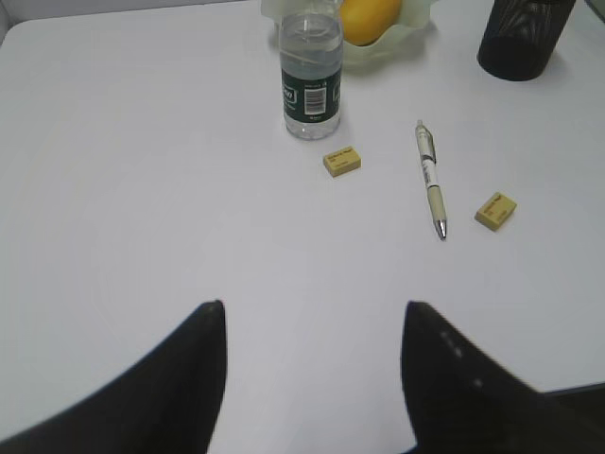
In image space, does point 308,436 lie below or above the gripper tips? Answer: Below.
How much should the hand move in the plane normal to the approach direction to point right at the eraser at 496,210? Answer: 16.6 cm to the right; 7.5 cm down.
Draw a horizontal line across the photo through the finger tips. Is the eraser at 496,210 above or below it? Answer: Above.
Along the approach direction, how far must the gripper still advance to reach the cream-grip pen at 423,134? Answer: Around 36.9 cm.
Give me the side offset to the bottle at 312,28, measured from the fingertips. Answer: 0.4 cm to the right.
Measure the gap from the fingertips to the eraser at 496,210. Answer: Around 33.7 cm.
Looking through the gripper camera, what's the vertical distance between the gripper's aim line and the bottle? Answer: 7.4 cm up.
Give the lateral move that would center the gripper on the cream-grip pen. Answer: 11.8 cm to the right.
